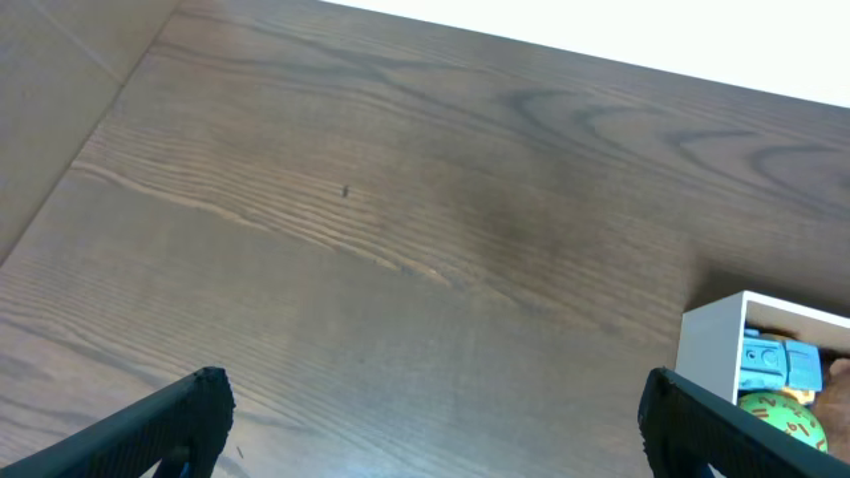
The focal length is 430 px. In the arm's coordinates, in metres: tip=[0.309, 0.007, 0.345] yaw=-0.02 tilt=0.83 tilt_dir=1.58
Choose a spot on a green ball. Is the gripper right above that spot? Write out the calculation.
Green ball: pixel (774, 406)
Where the gripper would land: (437, 403)
Error right in the image ≈ 0.272 m
Error up in the image ≈ -0.004 m
Image right, in the arm's axes = (cos(yaw), sin(yaw)) = (cos(-0.02), sin(-0.02)) = (1.000, -0.020)
Image up, in the arm's axes = (-sin(yaw), cos(yaw)) = (0.020, 1.000)
Move = error right · image right + error up · image up = 0.272 · (1.000, -0.020) + (-0.004) · (0.020, 1.000) = (0.272, -0.009) m
Target = tip + move = (0.309, 0.007) + (0.272, -0.009) = (0.581, -0.002) m
Distance to move = √(0.272² + (-0.009)²) = 0.272 m
Lined up (within 0.02 m)? 0.272 ≥ 0.02, so no
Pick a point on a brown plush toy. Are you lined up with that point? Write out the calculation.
Brown plush toy: pixel (828, 400)
Where the gripper would land: (437, 403)
Error right in the image ≈ 0.330 m
Error up in the image ≈ 0.003 m
Image right, in the arm's axes = (cos(yaw), sin(yaw)) = (cos(-0.02), sin(-0.02)) = (1.000, -0.020)
Image up, in the arm's axes = (-sin(yaw), cos(yaw)) = (0.020, 1.000)
Move = error right · image right + error up · image up = 0.330 · (1.000, -0.020) + 0.003 · (0.020, 1.000) = (0.330, -0.004) m
Target = tip + move = (0.309, 0.007) + (0.330, -0.004) = (0.639, 0.003) m
Distance to move = √(0.330² + (-0.004)²) = 0.330 m
Lined up (within 0.02 m)? 0.330 ≥ 0.02, so no
